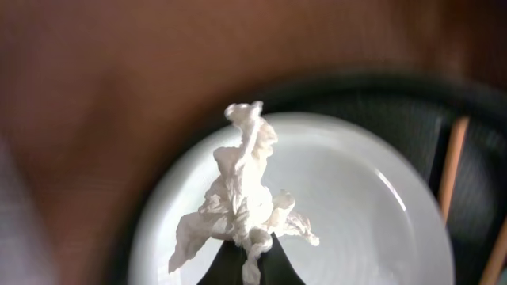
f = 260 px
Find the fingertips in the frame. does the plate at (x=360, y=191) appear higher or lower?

Higher.

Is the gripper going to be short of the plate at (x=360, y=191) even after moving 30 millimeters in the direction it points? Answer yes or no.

Yes.

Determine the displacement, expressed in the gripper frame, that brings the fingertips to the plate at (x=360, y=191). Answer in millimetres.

72 millimeters right, 33 millimeters down, 70 millimeters forward.

